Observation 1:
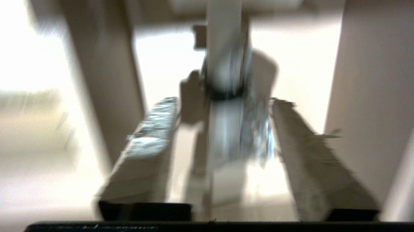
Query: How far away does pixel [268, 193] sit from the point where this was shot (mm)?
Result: approximately 328 millimetres
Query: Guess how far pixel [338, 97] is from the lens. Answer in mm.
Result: approximately 259 millimetres
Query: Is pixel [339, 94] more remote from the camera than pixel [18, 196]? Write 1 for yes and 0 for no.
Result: 0
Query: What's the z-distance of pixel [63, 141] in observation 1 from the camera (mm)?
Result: approximately 289 millimetres
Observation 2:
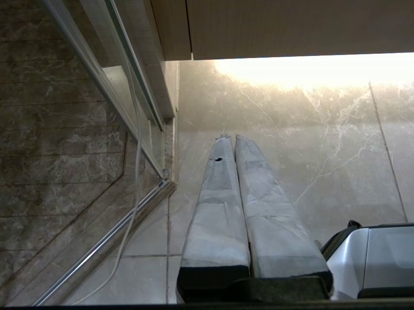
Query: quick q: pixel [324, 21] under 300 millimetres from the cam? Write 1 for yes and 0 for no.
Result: 0
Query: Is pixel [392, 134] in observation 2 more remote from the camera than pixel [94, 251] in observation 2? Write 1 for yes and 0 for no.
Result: 1
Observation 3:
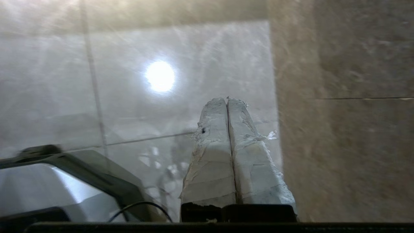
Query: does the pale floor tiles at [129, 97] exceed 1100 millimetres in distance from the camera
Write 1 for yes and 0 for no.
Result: 0
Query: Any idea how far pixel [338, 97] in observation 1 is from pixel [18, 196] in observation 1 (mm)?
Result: approximately 491 millimetres
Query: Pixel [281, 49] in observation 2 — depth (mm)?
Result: approximately 585 millimetres
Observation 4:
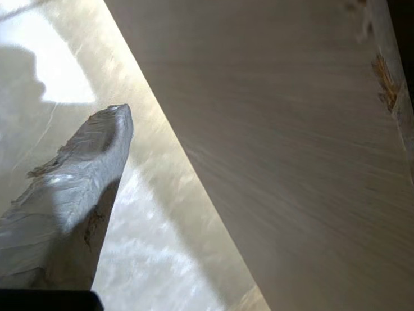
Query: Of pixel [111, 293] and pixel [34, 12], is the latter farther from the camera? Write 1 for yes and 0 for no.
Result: 0
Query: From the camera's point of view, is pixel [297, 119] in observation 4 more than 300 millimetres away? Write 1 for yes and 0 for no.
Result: 0
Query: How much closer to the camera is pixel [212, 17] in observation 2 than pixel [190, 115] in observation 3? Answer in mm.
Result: 149 millimetres
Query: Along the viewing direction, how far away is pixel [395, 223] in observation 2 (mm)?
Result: approximately 667 millimetres
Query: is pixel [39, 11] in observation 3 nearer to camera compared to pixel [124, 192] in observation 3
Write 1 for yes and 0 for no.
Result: 0
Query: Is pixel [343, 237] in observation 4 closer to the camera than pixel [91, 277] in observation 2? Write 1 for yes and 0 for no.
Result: 1
